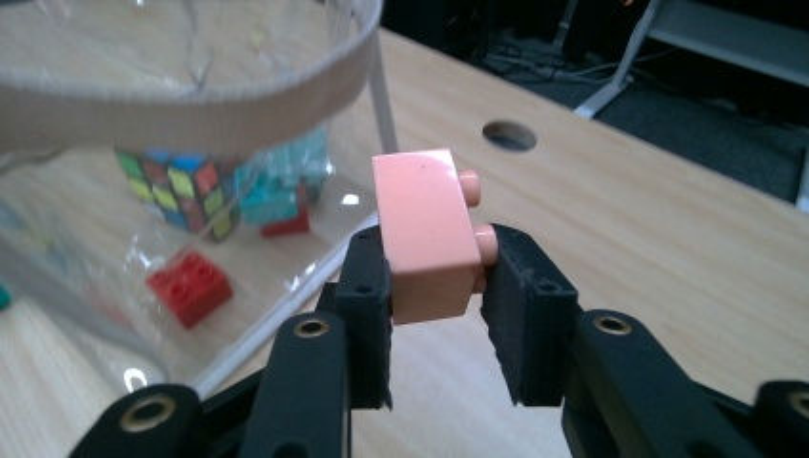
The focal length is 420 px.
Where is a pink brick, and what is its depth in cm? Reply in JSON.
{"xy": [426, 233], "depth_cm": 9.0}
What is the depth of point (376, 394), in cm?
7.7
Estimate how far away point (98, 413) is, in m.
0.195
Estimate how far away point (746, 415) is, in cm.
5.8
